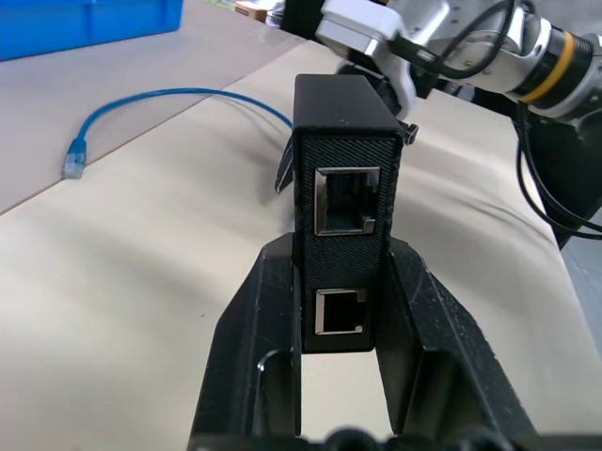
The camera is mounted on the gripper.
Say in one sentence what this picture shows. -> A gripper holds a black block with two metal-framed sockets above a pale table, with a blue cable and another robot arm behind it.
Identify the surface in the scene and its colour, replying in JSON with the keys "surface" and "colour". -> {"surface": "tabletop", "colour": "off-white"}
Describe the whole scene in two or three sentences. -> In the foreground, black gripper fingers hold an upright black block with two square, metal-rimmed openings. Behind it, a blue cable with a clear plug at its end lies across a pale tabletop, and part of a blue bin shows at the top left. At the upper right is a silver and black robot arm with a yellow band and loose black cables.
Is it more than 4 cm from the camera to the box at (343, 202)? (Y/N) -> Y
